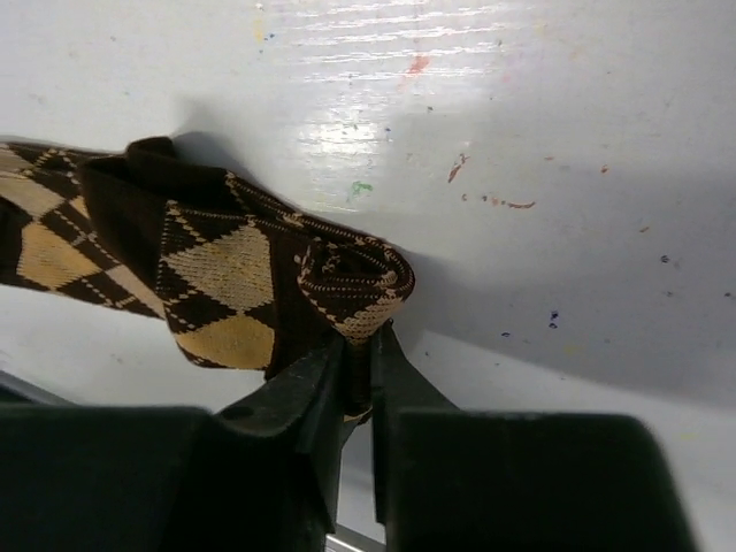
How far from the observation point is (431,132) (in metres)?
0.117

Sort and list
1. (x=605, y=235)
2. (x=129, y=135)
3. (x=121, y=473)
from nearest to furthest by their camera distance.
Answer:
(x=121, y=473)
(x=605, y=235)
(x=129, y=135)

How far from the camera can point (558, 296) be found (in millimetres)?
126

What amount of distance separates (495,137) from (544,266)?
0.123 feet

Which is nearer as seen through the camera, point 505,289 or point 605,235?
point 605,235

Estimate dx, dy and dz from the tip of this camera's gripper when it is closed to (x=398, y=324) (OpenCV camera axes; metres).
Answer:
(0.013, -0.001, 0.009)

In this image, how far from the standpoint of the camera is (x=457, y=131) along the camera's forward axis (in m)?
0.114

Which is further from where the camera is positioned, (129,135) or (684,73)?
(129,135)

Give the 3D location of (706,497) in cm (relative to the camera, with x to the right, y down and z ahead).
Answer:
(10.2, 6.9, 13.9)

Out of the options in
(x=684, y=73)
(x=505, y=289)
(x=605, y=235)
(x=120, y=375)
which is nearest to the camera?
(x=684, y=73)

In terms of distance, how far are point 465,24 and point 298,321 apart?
0.103 meters

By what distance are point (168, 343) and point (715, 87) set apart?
0.246 meters

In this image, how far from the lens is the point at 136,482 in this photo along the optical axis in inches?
1.20

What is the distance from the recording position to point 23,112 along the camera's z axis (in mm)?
189

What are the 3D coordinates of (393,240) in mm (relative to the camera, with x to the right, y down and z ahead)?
(5, -10, 140)

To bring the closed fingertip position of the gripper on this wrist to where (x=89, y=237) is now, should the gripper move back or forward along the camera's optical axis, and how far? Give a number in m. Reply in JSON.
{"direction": "forward", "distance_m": 0.032}

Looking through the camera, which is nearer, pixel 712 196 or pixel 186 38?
pixel 712 196

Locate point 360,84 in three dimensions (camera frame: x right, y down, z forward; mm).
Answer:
(-4, -50, 119)

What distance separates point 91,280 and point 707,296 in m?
0.222

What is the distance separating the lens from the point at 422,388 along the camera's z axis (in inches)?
3.47

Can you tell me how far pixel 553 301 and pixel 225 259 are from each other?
105 millimetres

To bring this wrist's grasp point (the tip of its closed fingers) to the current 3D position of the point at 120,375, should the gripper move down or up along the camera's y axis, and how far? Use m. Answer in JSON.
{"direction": "down", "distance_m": 0.048}

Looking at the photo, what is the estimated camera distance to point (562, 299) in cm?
12.6

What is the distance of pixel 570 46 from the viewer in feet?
0.309

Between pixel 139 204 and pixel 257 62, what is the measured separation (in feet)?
0.195

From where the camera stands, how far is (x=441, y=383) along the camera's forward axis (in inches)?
6.49

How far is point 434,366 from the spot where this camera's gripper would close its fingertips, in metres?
0.032
